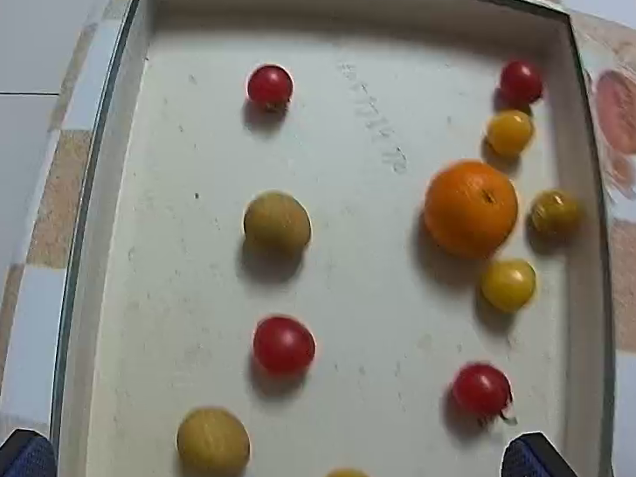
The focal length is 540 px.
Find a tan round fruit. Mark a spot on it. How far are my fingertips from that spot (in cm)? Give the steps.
Where the fingertips would meet: at (275, 419), depth ≈ 13.1 cm
Tan round fruit: at (212, 444), depth ≈ 18.0 cm
Forward = object depth - fingertip depth = 18.0 - 13.1 = 4.9 cm
Right of the fingertips ≈ -2.2 cm
Down from the fingertips ≈ 2.2 cm
Straight-line distance = sqrt(forward^2 + right^2 + down^2) = sqrt(4.9^2 + (-2.2)^2 + 2.2^2) = 5.8 cm
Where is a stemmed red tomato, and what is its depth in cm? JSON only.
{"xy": [481, 391], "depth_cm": 19.1}
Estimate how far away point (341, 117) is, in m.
0.232
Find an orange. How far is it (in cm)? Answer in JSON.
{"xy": [470, 208], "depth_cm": 19.3}
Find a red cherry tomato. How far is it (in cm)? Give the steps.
Position in the image: (282, 345)
Edges: (252, 345), (314, 345)
Size in pixels = 314 - 252 = 62 px
Actual size ≈ 2.2 cm
Depth = focal length * actual size / size in pixels = 540 * 2.2 / 62 = 19.2 cm
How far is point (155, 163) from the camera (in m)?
0.228
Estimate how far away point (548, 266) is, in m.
0.221
